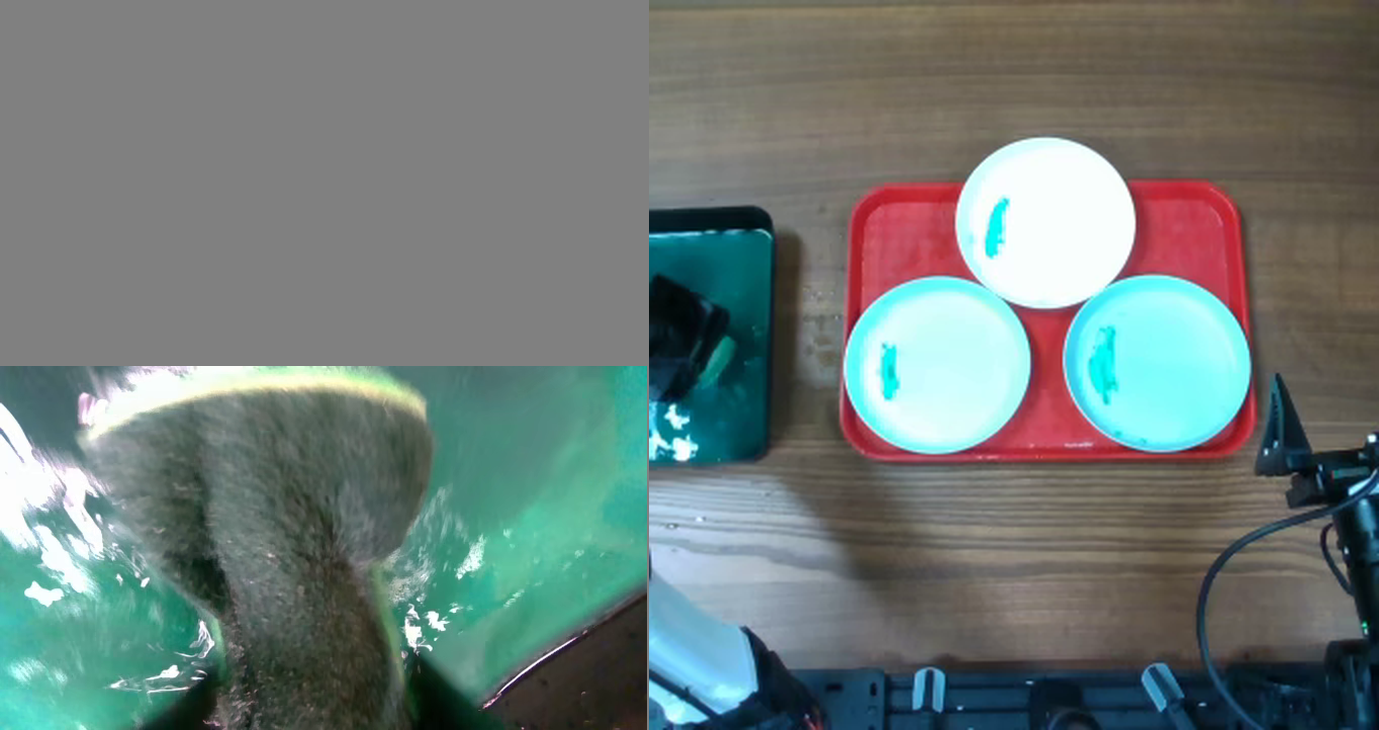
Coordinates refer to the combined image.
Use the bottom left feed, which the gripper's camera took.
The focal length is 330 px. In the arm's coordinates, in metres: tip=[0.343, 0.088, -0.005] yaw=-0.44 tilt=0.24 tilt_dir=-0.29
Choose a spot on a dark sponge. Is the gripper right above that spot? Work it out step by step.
Dark sponge: at (293, 548)
Where the gripper would land: (317, 654)
Error right in the image ~ -0.008 m
Error up in the image ~ 0.040 m
Image right, in the arm's axes = (cos(yaw), sin(yaw)) = (cos(-0.44), sin(-0.44)) = (0.905, -0.426)
Image up, in the arm's axes = (-sin(yaw), cos(yaw)) = (0.426, 0.905)
Move = error right * image right + error up * image up = -0.008 * (0.905, -0.426) + 0.040 * (0.426, 0.905) = (0.010, 0.040) m
New position = tip + move = (0.343, 0.088) + (0.010, 0.040) = (0.353, 0.128) m
Length of the move = sqrt(0.010**2 + 0.040**2) = 0.041 m
Lined up (within 0.02 m)? 0.041 >= 0.02, so no
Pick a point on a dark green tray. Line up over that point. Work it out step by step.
Dark green tray: at (526, 487)
Where the gripper would land: (317, 654)
Error right in the image ~ 0.060 m
Error up in the image ~ 0.048 m
Image right, in the arm's axes = (cos(yaw), sin(yaw)) = (cos(-0.44), sin(-0.44)) = (0.905, -0.426)
Image up, in the arm's axes = (-sin(yaw), cos(yaw)) = (0.426, 0.905)
Move = error right * image right + error up * image up = 0.060 * (0.905, -0.426) + 0.048 * (0.426, 0.905) = (0.075, 0.018) m
New position = tip + move = (0.343, 0.088) + (0.075, 0.018) = (0.418, 0.106) m
Length of the move = sqrt(0.075**2 + 0.018**2) = 0.077 m
Lined up to begin with (within 0.02 m)? 0.077 >= 0.02, so no
